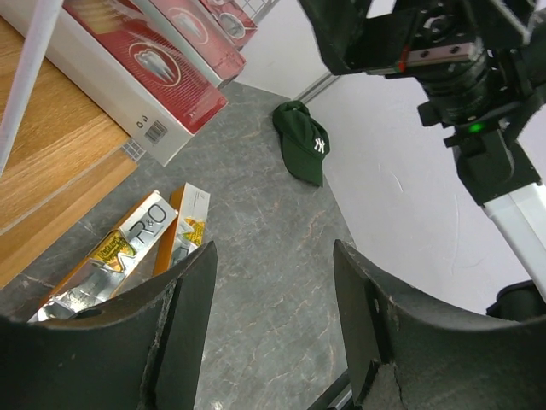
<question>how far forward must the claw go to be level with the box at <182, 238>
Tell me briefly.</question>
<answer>The along-axis distance from the fingertips to the box at <182, 238> works out to 7.3 inches.</answer>
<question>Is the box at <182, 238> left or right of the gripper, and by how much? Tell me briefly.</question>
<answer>To be in line with the box at <182, 238>, the fingertips should slide 5.2 inches left.</answer>
